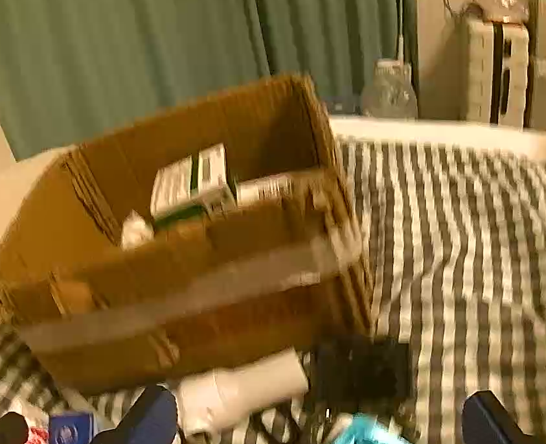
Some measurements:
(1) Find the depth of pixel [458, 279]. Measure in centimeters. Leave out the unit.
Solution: 32.2
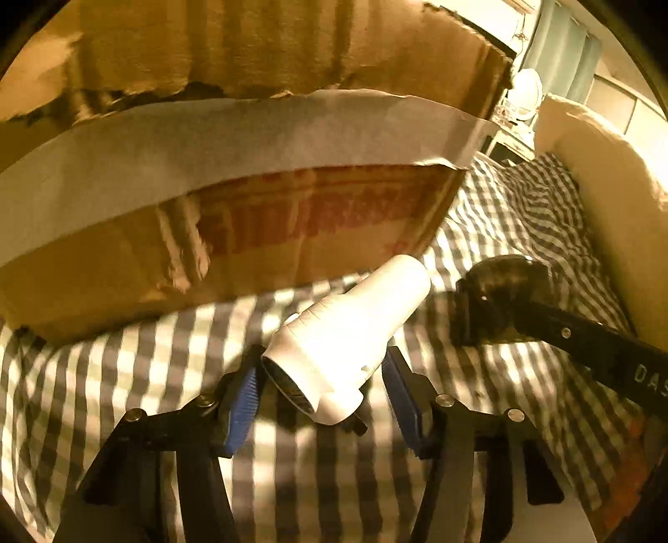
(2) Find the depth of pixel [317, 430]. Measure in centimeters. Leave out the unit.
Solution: 10.4
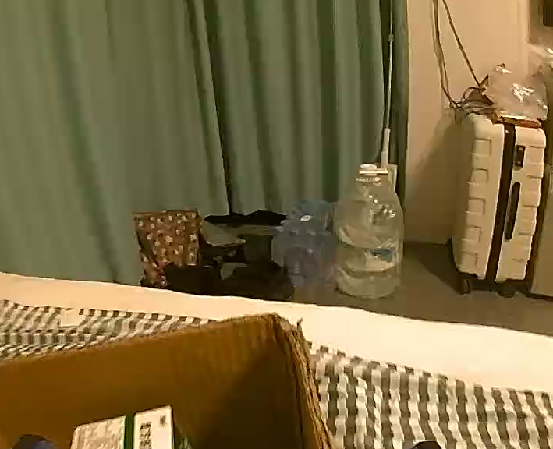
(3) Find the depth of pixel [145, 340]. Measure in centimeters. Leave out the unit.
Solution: 31.4
